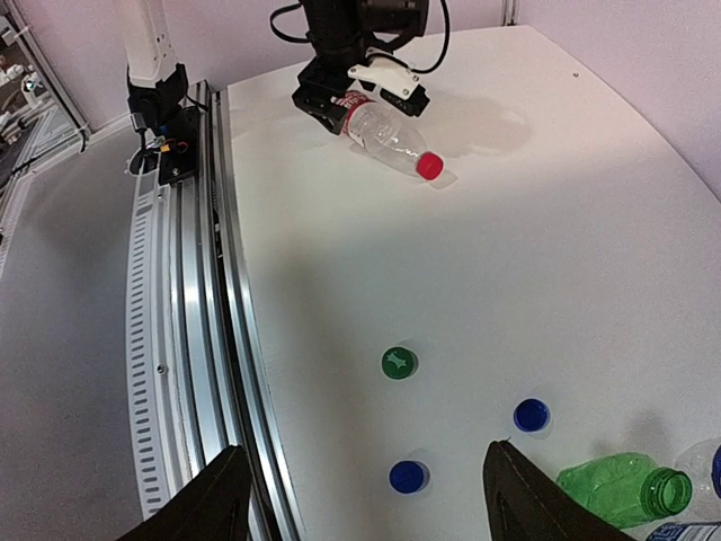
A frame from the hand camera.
Does the green bottle at pixel column 624, row 487 fail to be farther from the lens than the round red plastic cap at pixel column 429, row 166? -> yes
To decrease the gap between the green bottle at pixel column 624, row 487 and the round red plastic cap at pixel column 429, row 166 by moving only the green bottle at pixel column 624, row 487, do I sweep it left or right in the image? -> left
Relative to the round red plastic cap at pixel column 429, row 166, does the green bottle at pixel column 624, row 487 belong to the background or the foreground of the shot? -> the foreground
To crop this photo so the round red plastic cap at pixel column 429, row 166 is cut out but the green bottle at pixel column 624, row 487 stays in, which side should be trimmed: left or right? -> left
